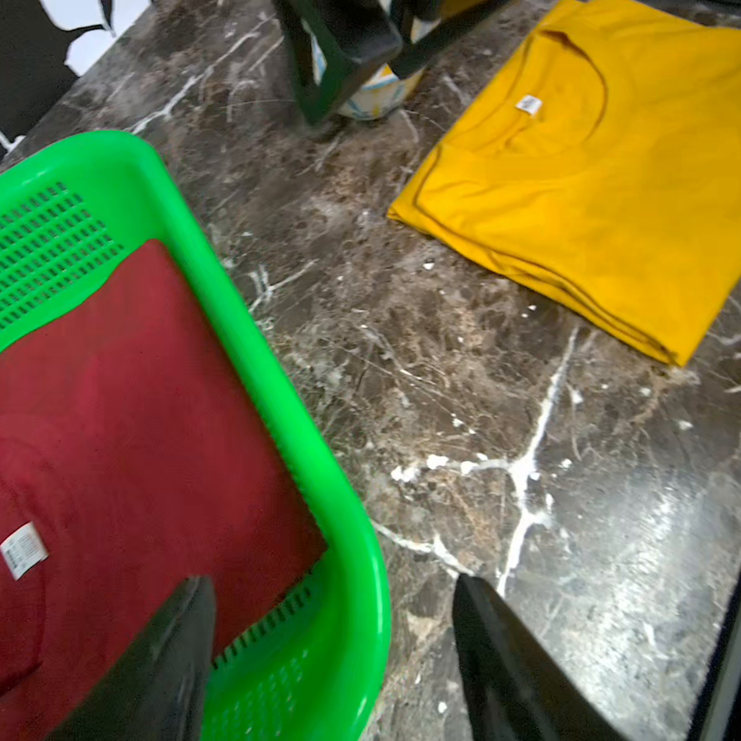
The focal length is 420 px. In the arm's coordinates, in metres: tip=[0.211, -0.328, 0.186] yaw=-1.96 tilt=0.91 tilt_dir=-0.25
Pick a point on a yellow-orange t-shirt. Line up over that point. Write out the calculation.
Yellow-orange t-shirt: pixel (620, 196)
Where the gripper would land: (368, 582)
Offset right in the picture ≈ 0.187 m
Offset up in the picture ≈ 0.235 m
Picture right, in the arm's axes = (cos(yaw), sin(yaw)) = (cos(-1.96), sin(-1.96)) = (-0.379, -0.925)
Picture up, in the arm's axes = (-sin(yaw), cos(yaw)) = (0.925, -0.379)
Move = offset right × picture right + offset up × picture up = 0.187 × (-0.379, -0.925) + 0.235 × (0.925, -0.379) = (0.147, -0.262) m
New position = tip + move = (0.211, -0.328) + (0.147, -0.262) = (0.358, -0.590) m
Length of the move = √(0.147² + (-0.262)²) = 0.300 m
Lined up already (within 0.02 m)? 0.300 ≥ 0.02, so no
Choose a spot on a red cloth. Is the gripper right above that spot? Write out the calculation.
Red cloth: pixel (101, 436)
Where the gripper would land: (368, 582)
Offset right in the picture ≈ -0.193 m
Offset up in the picture ≈ 0.082 m
Picture right, in the arm's axes = (cos(yaw), sin(yaw)) = (cos(-1.96), sin(-1.96)) = (-0.379, -0.925)
Picture up, in the arm's axes = (-sin(yaw), cos(yaw)) = (0.925, -0.379)
Move = offset right × picture right + offset up × picture up = -0.193 × (-0.379, -0.925) + 0.082 × (0.925, -0.379) = (0.149, 0.147) m
New position = tip + move = (0.211, -0.328) + (0.149, 0.147) = (0.360, -0.181) m
Length of the move = √(0.149² + 0.147²) = 0.209 m
Lined up (within 0.02 m)? 0.209 ≥ 0.02, so no
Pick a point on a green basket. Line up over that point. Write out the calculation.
Green basket: pixel (6, 260)
Where the gripper would land: (368, 582)
Offset right in the picture ≈ -0.268 m
Offset up in the picture ≈ 0.200 m
Picture right, in the arm's axes = (cos(yaw), sin(yaw)) = (cos(-1.96), sin(-1.96)) = (-0.379, -0.925)
Picture up, in the arm's axes = (-sin(yaw), cos(yaw)) = (0.925, -0.379)
Move = offset right × picture right + offset up × picture up = -0.268 × (-0.379, -0.925) + 0.200 × (0.925, -0.379) = (0.287, 0.172) m
New position = tip + move = (0.211, -0.328) + (0.287, 0.172) = (0.498, -0.156) m
Length of the move = √(0.287² + 0.172²) = 0.335 m
Lined up already (within 0.02 m)? 0.335 ≥ 0.02, so no
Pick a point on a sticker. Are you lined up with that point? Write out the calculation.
Sticker: pixel (23, 549)
Where the gripper would land: (368, 582)
Offset right in the picture ≈ -0.228 m
Offset up in the picture ≈ 0.013 m
Picture right, in the arm's axes = (cos(yaw), sin(yaw)) = (cos(-1.96), sin(-1.96)) = (-0.379, -0.925)
Picture up, in the arm's axes = (-sin(yaw), cos(yaw)) = (0.925, -0.379)
Move = offset right × picture right + offset up × picture up = -0.228 × (-0.379, -0.925) + 0.013 × (0.925, -0.379) = (0.098, 0.206) m
New position = tip + move = (0.211, -0.328) + (0.098, 0.206) = (0.309, -0.122) m
Length of the move = √(0.098² + 0.206²) = 0.228 m
Lined up (within 0.02 m)? 0.228 ≥ 0.02, so no
